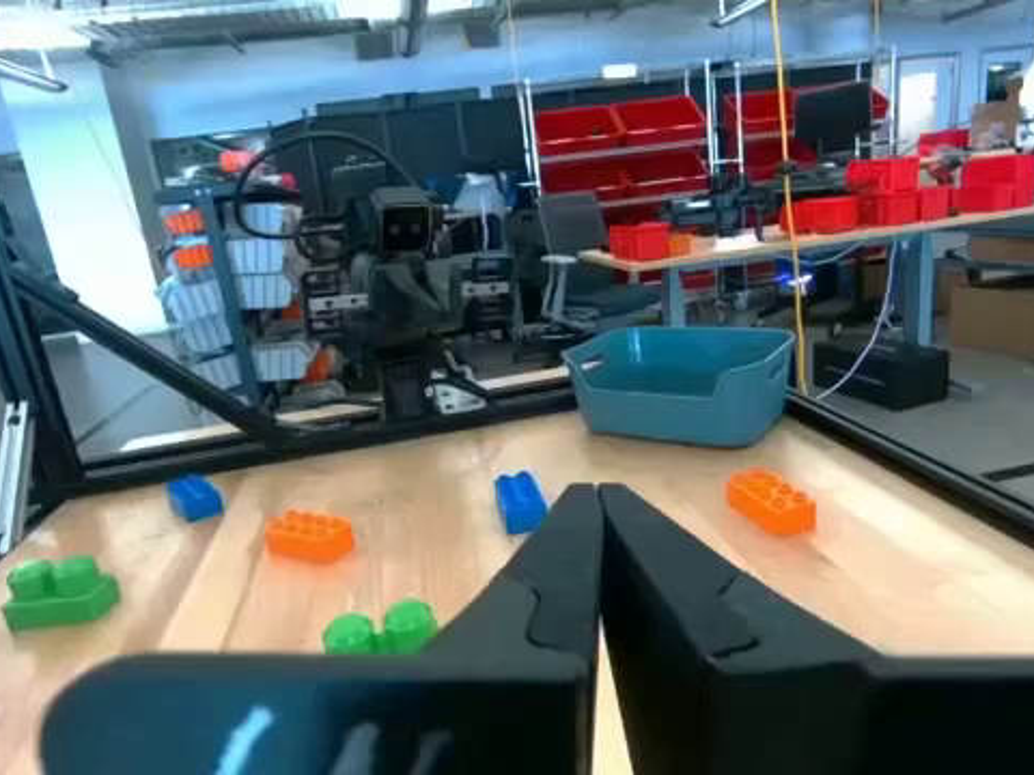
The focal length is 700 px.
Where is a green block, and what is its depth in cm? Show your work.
Location: (65, 593)
Edge pixels: (56, 566), (64, 626)
Size in the image = sqrt((64 - 56)^2 + (626 - 566)^2) = 61 px
Actual size: about 4.1 cm
Distance from the camera = focal length * actual size / size in the image = 700 * 4.1 / 61 = 47.0 cm
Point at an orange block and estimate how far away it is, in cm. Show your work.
Location: (765, 498)
Edge pixels: (731, 476), (809, 528)
Size in the image = sqrt((809 - 731)^2 + (528 - 476)^2) = 94 px
Actual size: about 6.9 cm
Distance from the camera = focal length * actual size / size in the image = 700 * 6.9 / 94 = 51.4 cm
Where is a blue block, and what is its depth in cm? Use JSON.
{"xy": [520, 502], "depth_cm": 51.9}
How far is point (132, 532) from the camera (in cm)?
60.2
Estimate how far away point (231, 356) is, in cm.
268.6
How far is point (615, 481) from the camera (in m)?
0.59
